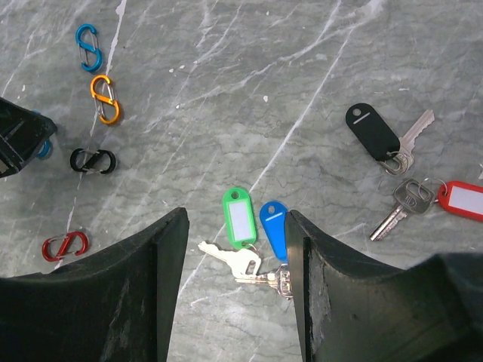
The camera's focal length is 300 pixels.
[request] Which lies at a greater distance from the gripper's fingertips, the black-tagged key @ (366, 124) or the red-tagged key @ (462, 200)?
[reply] The red-tagged key
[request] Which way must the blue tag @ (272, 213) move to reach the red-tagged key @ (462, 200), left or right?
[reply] Right
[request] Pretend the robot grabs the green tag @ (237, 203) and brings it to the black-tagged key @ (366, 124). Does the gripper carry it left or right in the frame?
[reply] Right
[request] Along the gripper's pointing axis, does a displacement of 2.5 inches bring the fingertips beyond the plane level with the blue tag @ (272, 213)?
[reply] Yes
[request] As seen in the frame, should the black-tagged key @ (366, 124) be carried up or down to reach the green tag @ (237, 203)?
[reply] Down
